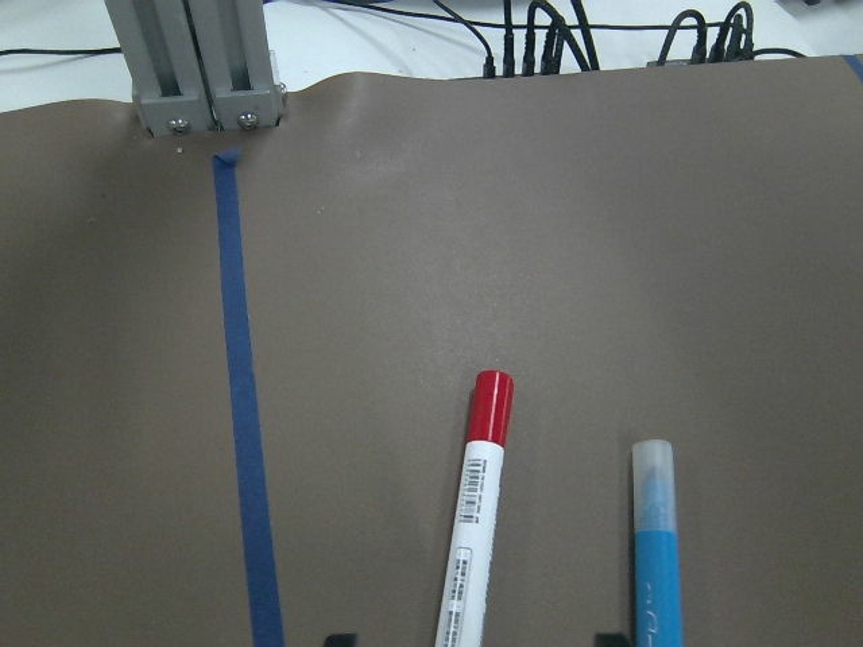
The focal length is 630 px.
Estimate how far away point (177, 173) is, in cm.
30.6
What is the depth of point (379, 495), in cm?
23.8
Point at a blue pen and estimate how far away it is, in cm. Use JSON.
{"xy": [657, 566], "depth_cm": 22.5}
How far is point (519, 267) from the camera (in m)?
0.300
